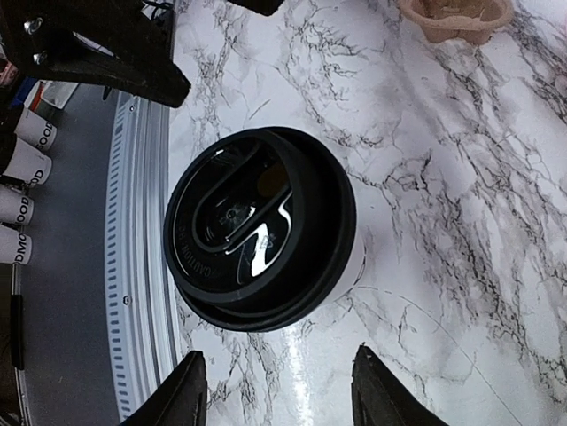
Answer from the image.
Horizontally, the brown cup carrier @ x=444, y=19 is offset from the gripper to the right.
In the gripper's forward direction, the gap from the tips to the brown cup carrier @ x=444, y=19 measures 167 mm.
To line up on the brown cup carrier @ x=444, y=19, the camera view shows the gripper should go up.
